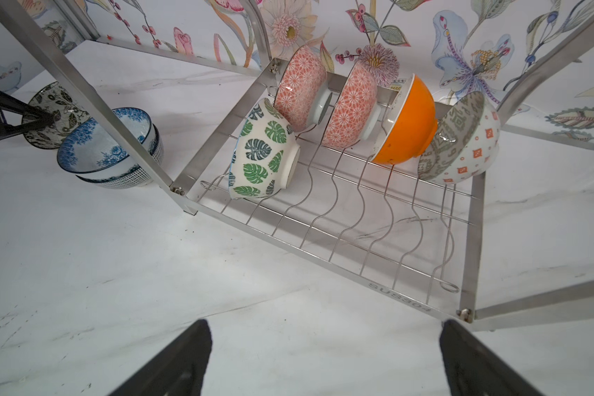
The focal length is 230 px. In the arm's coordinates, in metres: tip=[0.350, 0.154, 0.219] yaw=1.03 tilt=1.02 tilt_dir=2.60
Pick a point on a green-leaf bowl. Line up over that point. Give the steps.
Green-leaf bowl: at (262, 152)
Spot straight below the gripper: (324, 349)
Gap right in the picture ≈ -0.066 m
Gap up in the picture ≈ 0.161 m
Picture right, in the arm's axes = (cos(yaw), sin(yaw)) = (cos(1.03), sin(1.03)) = (0.515, 0.857)
Picture up, in the arm's axes = (-sin(yaw), cos(yaw)) = (-0.857, 0.515)
Move = gap right × picture right + gap up × picture up = -0.066 × (0.515, 0.857) + 0.161 × (-0.857, 0.515) = (-0.172, 0.026) m
Target = tip + move = (0.350, 0.154) + (-0.172, 0.026) = (0.178, 0.180) m
Distance to move = √((-0.172)² + 0.026²) = 0.174 m
Lined up before the move (within 0.02 m)? 0.174 ≥ 0.02, so no
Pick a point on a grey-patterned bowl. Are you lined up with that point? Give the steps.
Grey-patterned bowl: at (465, 142)
Spot straight below the gripper: (324, 349)
Gap right in the picture ≈ 0.154 m
Gap up in the picture ≈ 0.183 m
Picture right, in the arm's axes = (cos(yaw), sin(yaw)) = (cos(1.03), sin(1.03)) = (0.515, 0.857)
Picture up, in the arm's axes = (-sin(yaw), cos(yaw)) = (-0.857, 0.515)
Move = gap right × picture right + gap up × picture up = 0.154 × (0.515, 0.857) + 0.183 × (-0.857, 0.515) = (-0.078, 0.226) m
Target = tip + move = (0.350, 0.154) + (-0.078, 0.226) = (0.272, 0.380) m
Distance to move = √((-0.078)² + 0.226²) = 0.239 m
Lined up (within 0.02 m)? 0.239 ≥ 0.02, so no
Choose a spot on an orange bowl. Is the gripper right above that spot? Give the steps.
Orange bowl: at (409, 123)
Spot straight below the gripper: (324, 349)
Gap right in the picture ≈ 0.096 m
Gap up in the picture ≈ 0.208 m
Picture right, in the arm's axes = (cos(yaw), sin(yaw)) = (cos(1.03), sin(1.03)) = (0.515, 0.857)
Picture up, in the arm's axes = (-sin(yaw), cos(yaw)) = (-0.857, 0.515)
Move = gap right × picture right + gap up × picture up = 0.096 × (0.515, 0.857) + 0.208 × (-0.857, 0.515) = (-0.129, 0.189) m
Target = tip + move = (0.350, 0.154) + (-0.129, 0.189) = (0.221, 0.343) m
Distance to move = √((-0.129)² + 0.189²) = 0.229 m
Lined up (within 0.02 m)? 0.229 ≥ 0.02, so no
